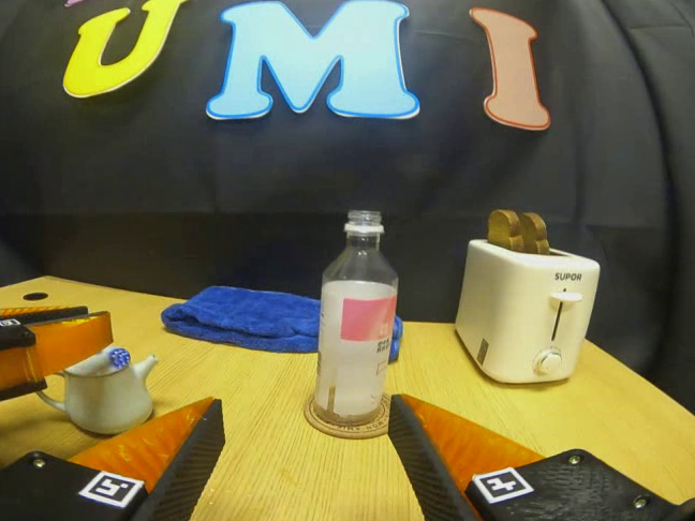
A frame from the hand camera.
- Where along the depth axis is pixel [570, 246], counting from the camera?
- It's 53.7 centimetres away.
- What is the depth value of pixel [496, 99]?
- Estimated at 49.3 centimetres.
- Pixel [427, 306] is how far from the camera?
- Looks like 55.4 centimetres.
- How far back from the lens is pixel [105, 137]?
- Depth: 49.3 centimetres.
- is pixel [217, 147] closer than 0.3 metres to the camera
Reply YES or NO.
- NO
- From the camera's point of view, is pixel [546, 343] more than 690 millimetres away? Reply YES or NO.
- NO
